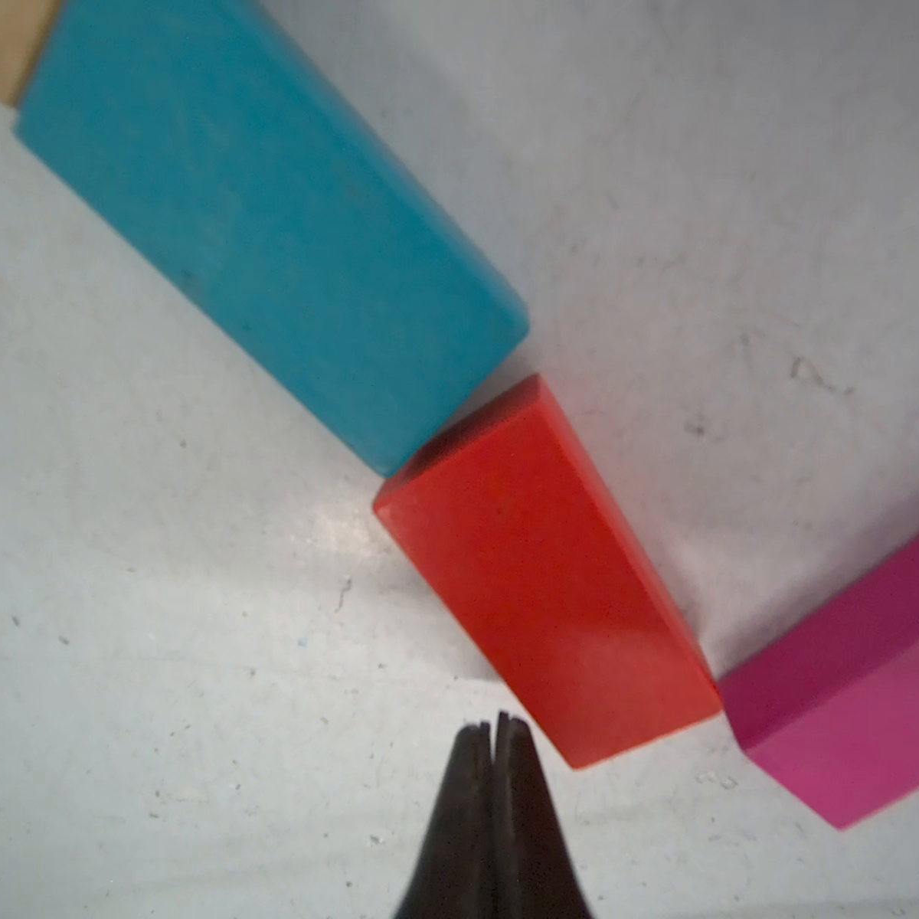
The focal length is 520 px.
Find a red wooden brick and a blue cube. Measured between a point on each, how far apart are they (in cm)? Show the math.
Red wooden brick: pixel (498, 508), depth ≈ 7.1 cm
Blue cube: pixel (181, 112), depth ≈ 5.8 cm
Offset across the image ≈ 5.6 cm
Depth offset = 7.1 - 5.8 = 1.3 cm
Straight-line distance = √(offset across the image² + depth offset²) = √(5.6² + 1.3²) = 5.7 cm
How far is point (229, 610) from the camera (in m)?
0.102
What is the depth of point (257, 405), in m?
0.086
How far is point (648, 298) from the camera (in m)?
0.075
